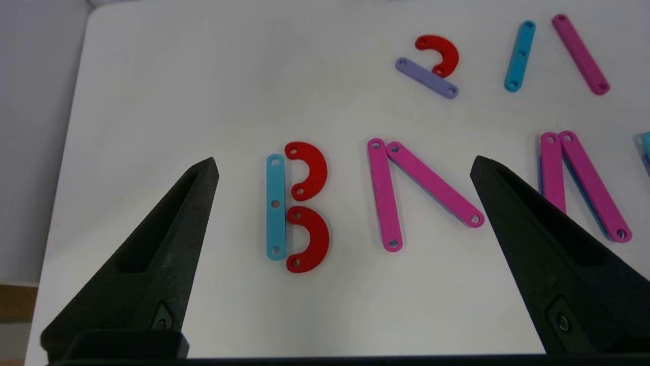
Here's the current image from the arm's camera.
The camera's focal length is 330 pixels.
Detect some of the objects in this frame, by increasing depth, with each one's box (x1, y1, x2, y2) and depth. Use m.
- pink plastic strip: [558, 131, 632, 242], 0.334 m
- red curved plastic piece: [286, 206, 330, 273], 0.341 m
- pink plastic strip: [367, 139, 403, 252], 0.343 m
- blue plastic strip: [266, 154, 286, 261], 0.344 m
- pink plastic strip: [540, 132, 566, 214], 0.355 m
- pink plastic strip: [386, 141, 484, 228], 0.360 m
- red curved plastic piece: [285, 142, 328, 201], 0.369 m
- pink plastic strip: [552, 14, 610, 95], 0.399 m
- blue plastic strip: [504, 20, 536, 93], 0.404 m
- blue plastic strip: [395, 57, 459, 99], 0.405 m
- red curved plastic piece: [415, 35, 459, 78], 0.425 m

